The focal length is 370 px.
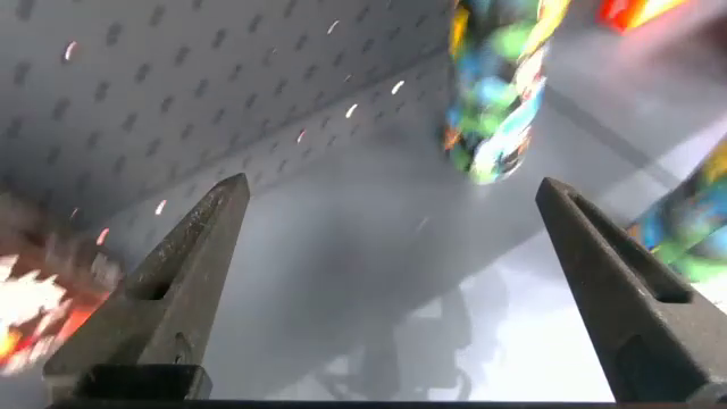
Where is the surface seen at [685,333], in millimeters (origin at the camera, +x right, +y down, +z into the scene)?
(63, 24, 72)

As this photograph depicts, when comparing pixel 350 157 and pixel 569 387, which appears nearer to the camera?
pixel 569 387

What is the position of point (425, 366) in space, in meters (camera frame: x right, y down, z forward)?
(0.038, 0.096, 0.226)

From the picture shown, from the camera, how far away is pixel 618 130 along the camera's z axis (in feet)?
1.039

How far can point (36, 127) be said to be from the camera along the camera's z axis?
191 mm

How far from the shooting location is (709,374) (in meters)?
0.066

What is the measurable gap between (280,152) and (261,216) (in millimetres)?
53

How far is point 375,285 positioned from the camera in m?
0.258

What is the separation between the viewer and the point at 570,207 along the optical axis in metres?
0.110

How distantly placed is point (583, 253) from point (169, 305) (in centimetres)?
10.4

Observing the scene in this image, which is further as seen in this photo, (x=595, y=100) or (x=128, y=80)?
(x=595, y=100)

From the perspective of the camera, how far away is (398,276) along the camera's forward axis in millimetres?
261

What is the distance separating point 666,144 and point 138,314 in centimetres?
38.1

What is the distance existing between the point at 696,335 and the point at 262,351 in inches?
8.72

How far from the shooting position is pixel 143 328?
7.1cm

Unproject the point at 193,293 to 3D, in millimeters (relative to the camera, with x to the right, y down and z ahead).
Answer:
(-39, 20, 87)

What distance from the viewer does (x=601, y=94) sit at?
34.1 centimetres

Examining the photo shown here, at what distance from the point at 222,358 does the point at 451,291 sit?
157mm

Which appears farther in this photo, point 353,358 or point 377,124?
point 377,124

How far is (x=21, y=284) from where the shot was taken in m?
0.198

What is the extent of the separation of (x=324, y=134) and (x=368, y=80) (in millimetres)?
55
